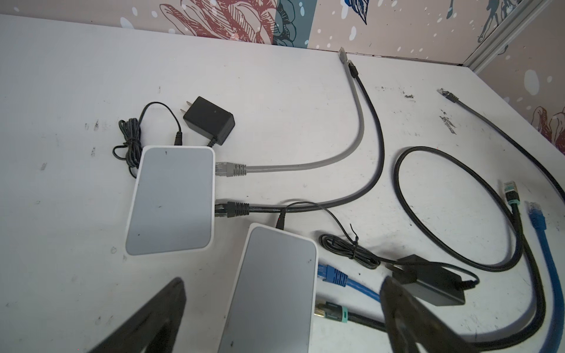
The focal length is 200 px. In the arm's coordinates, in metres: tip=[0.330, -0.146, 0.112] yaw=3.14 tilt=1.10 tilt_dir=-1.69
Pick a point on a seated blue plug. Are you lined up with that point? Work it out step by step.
Seated blue plug: at (332, 274)
Where the gripper would land if lowered straight down: (257, 302)
Offset right in the image ≈ 0.070 m
Offset up in the image ≈ 0.022 m
Image right, in the arm's axes = (cos(yaw), sin(yaw)) = (cos(3.14), sin(3.14)) = (-1.000, 0.002)
Image up, in the arm's axes = (-sin(yaw), cos(yaw)) = (-0.002, -1.000)
Move = offset right × image right + offset up × image up = 0.070 × (-1.000, 0.002) + 0.022 × (-0.002, -1.000) = (-0.070, -0.022) m
Target = tip + move = (0.330, -0.146) + (-0.070, -0.022) = (0.260, -0.168) m
Distance to move = √((-0.070)² + (-0.022)²) = 0.073 m
Lined up (within 0.02 m)? 0.073 ≥ 0.02, so no
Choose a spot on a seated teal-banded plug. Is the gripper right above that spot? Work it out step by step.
Seated teal-banded plug: at (330, 313)
Where the gripper would land if lowered straight down: (257, 302)
Offset right in the image ≈ 0.063 m
Offset up in the image ≈ -0.007 m
Image right, in the arm's axes = (cos(yaw), sin(yaw)) = (cos(3.14), sin(3.14)) = (-1.000, 0.002)
Image up, in the arm's axes = (-sin(yaw), cos(yaw)) = (-0.002, -1.000)
Move = offset right × image right + offset up × image up = 0.063 × (-1.000, 0.002) + (-0.007) × (-0.002, -1.000) = (-0.063, 0.007) m
Target = tip + move = (0.330, -0.146) + (-0.063, 0.007) = (0.267, -0.139) m
Distance to move = √((-0.063)² + 0.007²) = 0.063 m
Lined up (within 0.02 m)? 0.063 ≥ 0.02, so no
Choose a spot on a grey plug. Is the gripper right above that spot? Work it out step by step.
Grey plug: at (230, 169)
Where the gripper would land if lowered straight down: (257, 302)
Offset right in the image ≈ -0.037 m
Offset up in the image ≈ 0.118 m
Image right, in the arm's axes = (cos(yaw), sin(yaw)) = (cos(3.14), sin(3.14)) = (-1.000, 0.002)
Image up, in the arm's axes = (-sin(yaw), cos(yaw)) = (-0.002, -1.000)
Move = offset right × image right + offset up × image up = -0.037 × (-1.000, 0.002) + 0.118 × (-0.002, -1.000) = (0.037, -0.118) m
Target = tip + move = (0.330, -0.146) + (0.037, -0.118) = (0.367, -0.264) m
Distance to move = √(0.037² + (-0.118)²) = 0.124 m
Lined up (within 0.02 m)? 0.124 ≥ 0.02, so no
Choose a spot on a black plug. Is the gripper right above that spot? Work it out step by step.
Black plug: at (232, 209)
Where the gripper would land if lowered straight down: (257, 302)
Offset right in the image ≈ -0.029 m
Offset up in the image ≈ 0.075 m
Image right, in the arm's axes = (cos(yaw), sin(yaw)) = (cos(3.14), sin(3.14)) = (-1.000, 0.002)
Image up, in the arm's axes = (-sin(yaw), cos(yaw)) = (-0.002, -1.000)
Move = offset right × image right + offset up × image up = -0.029 × (-1.000, 0.002) + 0.075 × (-0.002, -1.000) = (0.029, -0.075) m
Target = tip + move = (0.330, -0.146) + (0.029, -0.075) = (0.359, -0.221) m
Distance to move = √(0.029² + (-0.075)²) = 0.080 m
Lined up (within 0.02 m)? 0.080 ≥ 0.02, so no
